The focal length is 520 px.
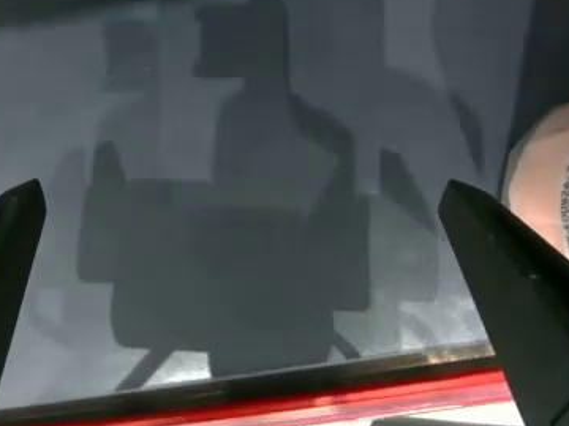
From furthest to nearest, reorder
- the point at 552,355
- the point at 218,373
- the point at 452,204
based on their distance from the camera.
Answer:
the point at 218,373
the point at 452,204
the point at 552,355

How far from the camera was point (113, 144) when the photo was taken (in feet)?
0.580

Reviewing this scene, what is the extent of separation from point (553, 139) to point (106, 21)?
150 mm

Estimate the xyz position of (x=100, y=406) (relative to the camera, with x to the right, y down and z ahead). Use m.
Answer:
(-0.063, 0.066, 0.169)

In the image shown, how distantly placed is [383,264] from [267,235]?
40 mm

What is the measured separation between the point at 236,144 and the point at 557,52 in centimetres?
11.4

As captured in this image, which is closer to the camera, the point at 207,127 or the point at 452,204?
the point at 452,204

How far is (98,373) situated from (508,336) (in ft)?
0.412

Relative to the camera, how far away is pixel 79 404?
0.168 m

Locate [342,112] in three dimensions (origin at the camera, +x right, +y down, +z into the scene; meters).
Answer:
(0.019, -0.035, 0.185)

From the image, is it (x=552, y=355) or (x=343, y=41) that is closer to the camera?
(x=552, y=355)

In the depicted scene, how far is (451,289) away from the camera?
0.183 m

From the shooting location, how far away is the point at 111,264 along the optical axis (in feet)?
0.568

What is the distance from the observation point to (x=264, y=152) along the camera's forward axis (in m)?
0.182

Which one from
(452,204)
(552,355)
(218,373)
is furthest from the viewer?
(218,373)

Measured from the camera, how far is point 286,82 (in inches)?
7.26

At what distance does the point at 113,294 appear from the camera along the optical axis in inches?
6.77

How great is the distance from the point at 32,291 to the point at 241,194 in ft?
0.263

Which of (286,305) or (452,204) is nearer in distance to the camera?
(452,204)

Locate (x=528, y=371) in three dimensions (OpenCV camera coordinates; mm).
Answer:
(45, 30, 104)

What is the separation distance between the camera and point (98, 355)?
169 mm

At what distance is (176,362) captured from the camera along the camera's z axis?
172 millimetres

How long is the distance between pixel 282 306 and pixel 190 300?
0.102 feet
